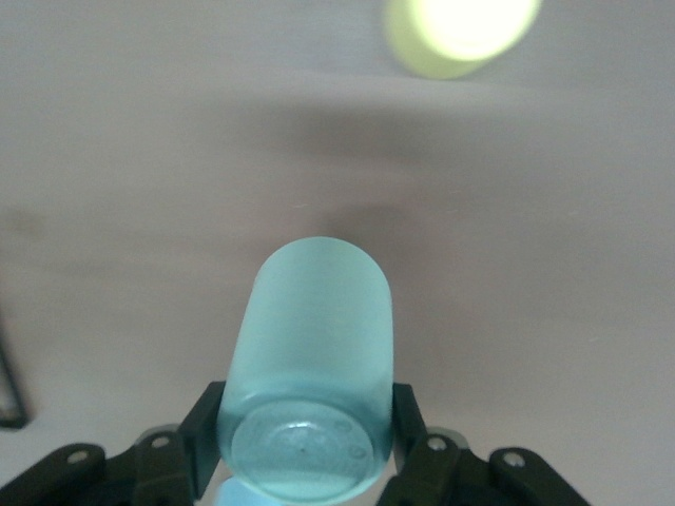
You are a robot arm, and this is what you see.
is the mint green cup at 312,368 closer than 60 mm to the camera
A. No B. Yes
A
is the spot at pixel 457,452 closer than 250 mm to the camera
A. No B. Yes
B
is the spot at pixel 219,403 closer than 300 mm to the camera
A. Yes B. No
A
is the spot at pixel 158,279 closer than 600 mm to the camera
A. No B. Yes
B
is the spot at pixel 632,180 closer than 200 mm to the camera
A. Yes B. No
B
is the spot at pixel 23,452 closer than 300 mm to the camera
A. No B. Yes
A
